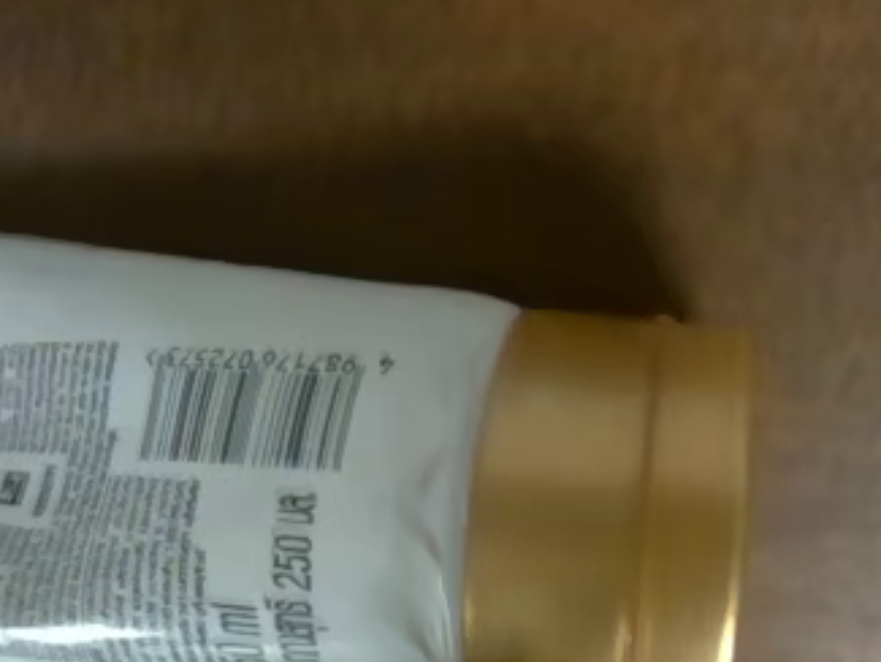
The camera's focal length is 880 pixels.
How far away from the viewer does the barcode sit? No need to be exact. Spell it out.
Eleven centimetres
